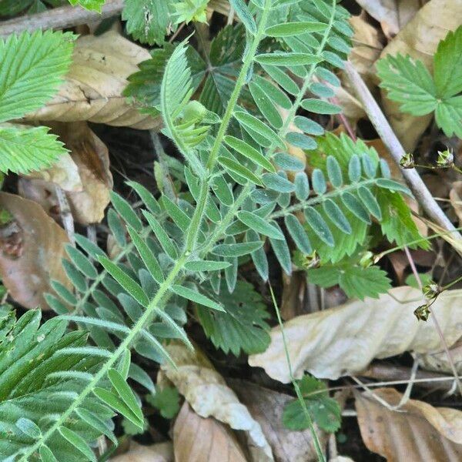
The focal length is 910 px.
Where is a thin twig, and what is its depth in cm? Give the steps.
Position in the image: (65, 213)
Endpoints: (57, 185), (74, 243)
Size in pixels = √((74 − 57)² + (243 − 185)²) = 60 px
Physical size ≈ 2.5 cm
Distance from the camera = focal length × physical size / size in pixels = 910 × 2.5 / 60 = 37.9 cm
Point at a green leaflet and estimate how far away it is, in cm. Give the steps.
Position in the image: (236, 319)
Endpoints: (208, 284), (259, 352)
Size in pixels = √((259 − 208)² + (352 − 284)²) = 85 px
Physical size ≈ 3.4 cm
Distance from the camera = focal length × physical size / size in pixels = 910 × 3.4 / 85 = 36.4 cm
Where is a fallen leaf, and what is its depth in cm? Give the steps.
Position in the image: (99, 85)
Endpoints: (64, 120), (136, 45)
Size in pixels = √((136 − 64)² + (120 − 45)²) = 104 px
Physical size ≈ 4.2 cm
Distance from the camera = focal length × physical size / size in pixels = 910 × 4.2 / 104 = 36.8 cm
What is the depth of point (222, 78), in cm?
35.2
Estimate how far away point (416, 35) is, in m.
0.37
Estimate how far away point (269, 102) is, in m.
0.31
